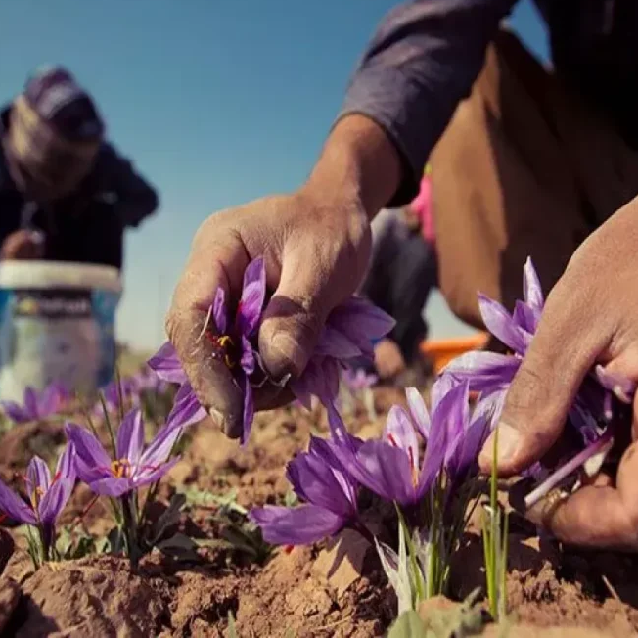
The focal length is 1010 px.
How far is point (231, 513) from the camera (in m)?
1.068
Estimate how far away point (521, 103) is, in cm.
162.8
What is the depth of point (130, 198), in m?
2.776
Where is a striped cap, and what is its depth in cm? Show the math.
Position in the image: (64, 104)
Opposite edges: (33, 72), (98, 138)
Span in the image = sqrt((98 - 33)^2 + (138 - 72)^2) = 93 px
True span: about 21.3 cm
Distance from the camera = focal length * true span / span in the image = 1010 * 21.3 / 93 = 231.3 cm
